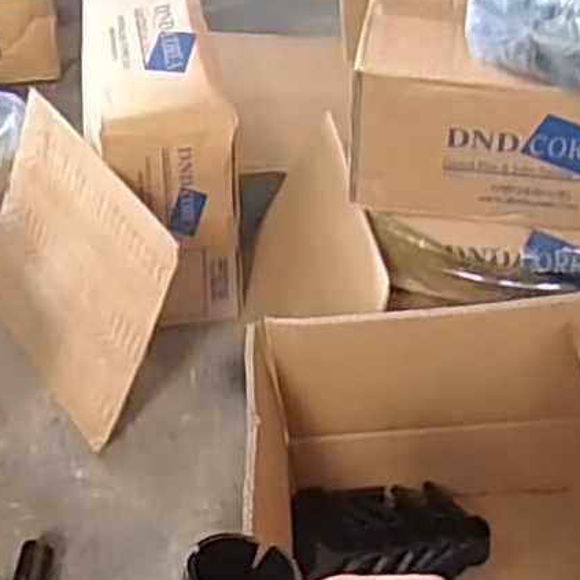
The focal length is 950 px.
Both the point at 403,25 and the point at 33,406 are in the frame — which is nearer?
the point at 403,25

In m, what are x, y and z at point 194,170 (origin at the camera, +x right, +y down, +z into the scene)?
(-0.098, -0.122, 0.978)

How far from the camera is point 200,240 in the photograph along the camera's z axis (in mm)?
1038

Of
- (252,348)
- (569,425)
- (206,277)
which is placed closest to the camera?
(252,348)

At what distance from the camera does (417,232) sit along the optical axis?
89.3 cm

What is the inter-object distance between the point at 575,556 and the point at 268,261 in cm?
50.2

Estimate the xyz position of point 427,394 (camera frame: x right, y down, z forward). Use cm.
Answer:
(11.9, 9.0, 81.7)

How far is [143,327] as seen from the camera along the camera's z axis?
924 mm

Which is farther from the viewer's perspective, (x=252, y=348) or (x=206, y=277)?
(x=206, y=277)

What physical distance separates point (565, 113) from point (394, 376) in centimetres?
26.2

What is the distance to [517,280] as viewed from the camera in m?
0.891

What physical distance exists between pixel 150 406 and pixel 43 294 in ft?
0.567

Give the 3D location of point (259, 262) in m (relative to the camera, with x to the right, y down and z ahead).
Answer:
(-0.036, -0.033, 1.143)

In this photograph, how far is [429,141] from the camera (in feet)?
2.678

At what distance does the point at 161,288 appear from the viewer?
0.898 metres

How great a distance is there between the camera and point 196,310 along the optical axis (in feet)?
3.638

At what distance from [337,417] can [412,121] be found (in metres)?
0.263

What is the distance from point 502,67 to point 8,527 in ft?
2.041

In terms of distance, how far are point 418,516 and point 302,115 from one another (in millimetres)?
683

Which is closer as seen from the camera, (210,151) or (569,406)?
(569,406)

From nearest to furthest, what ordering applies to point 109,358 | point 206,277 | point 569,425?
point 569,425
point 109,358
point 206,277

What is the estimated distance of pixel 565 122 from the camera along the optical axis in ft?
2.591

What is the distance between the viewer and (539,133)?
80.0 centimetres
